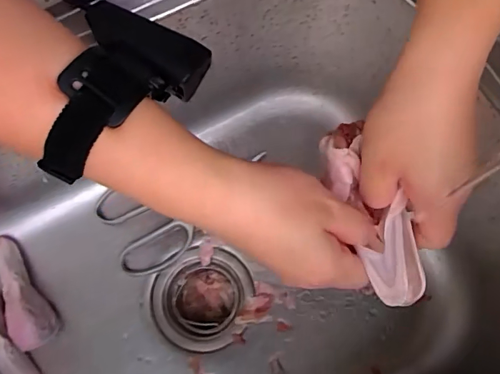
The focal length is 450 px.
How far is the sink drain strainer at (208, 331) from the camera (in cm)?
50.8
